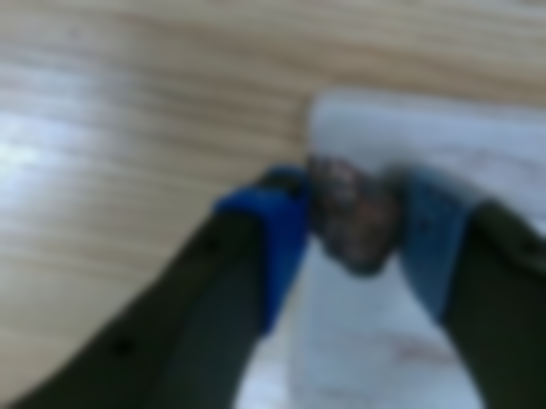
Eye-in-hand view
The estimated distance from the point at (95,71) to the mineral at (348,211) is seven centimetres.
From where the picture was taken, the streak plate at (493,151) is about eleven centimetres away.
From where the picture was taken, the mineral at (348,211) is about thirteen centimetres away.
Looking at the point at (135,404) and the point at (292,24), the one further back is the point at (292,24).
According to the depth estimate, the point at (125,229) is fifteen centimetres from the camera.
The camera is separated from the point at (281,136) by thirteen centimetres.
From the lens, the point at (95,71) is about thirteen centimetres away.
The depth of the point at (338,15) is eleven centimetres.
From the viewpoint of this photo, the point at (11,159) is fifteen centimetres away.
